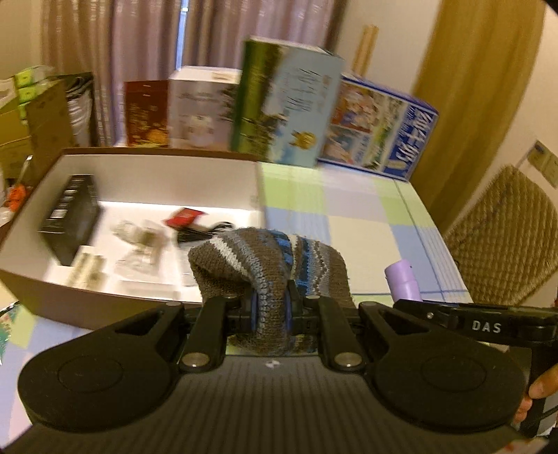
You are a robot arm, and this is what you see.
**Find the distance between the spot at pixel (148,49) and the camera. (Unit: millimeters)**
1082 mm, roughly.

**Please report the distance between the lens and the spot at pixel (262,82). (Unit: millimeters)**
450 mm, roughly.

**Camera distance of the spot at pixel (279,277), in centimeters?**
Roughly 12.9 cm.

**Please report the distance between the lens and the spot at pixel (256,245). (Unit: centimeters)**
It's 14.3 cm away.

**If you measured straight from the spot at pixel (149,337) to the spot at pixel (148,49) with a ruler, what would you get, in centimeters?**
Around 155.7 cm.

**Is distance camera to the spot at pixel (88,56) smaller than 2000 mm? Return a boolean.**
true

